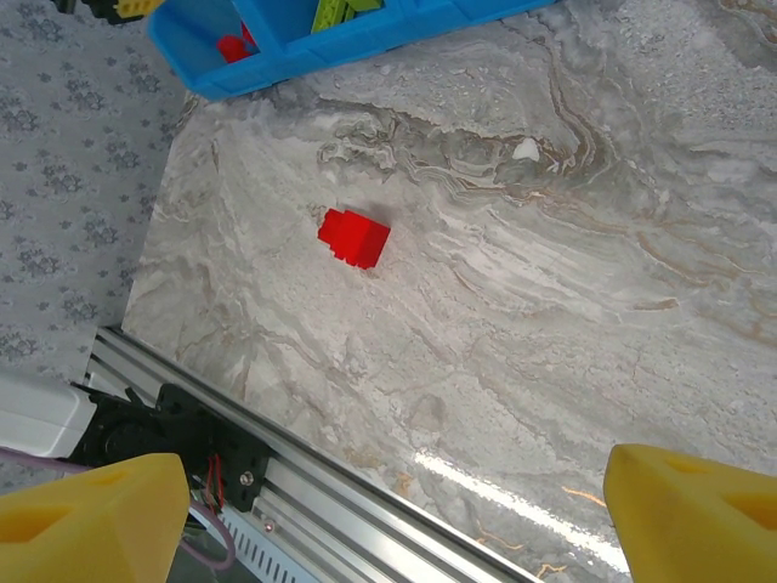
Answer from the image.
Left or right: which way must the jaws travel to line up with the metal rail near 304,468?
left

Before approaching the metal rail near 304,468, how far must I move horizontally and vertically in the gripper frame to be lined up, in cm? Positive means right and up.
(-8.1, -26.8)

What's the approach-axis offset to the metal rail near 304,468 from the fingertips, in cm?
26.3

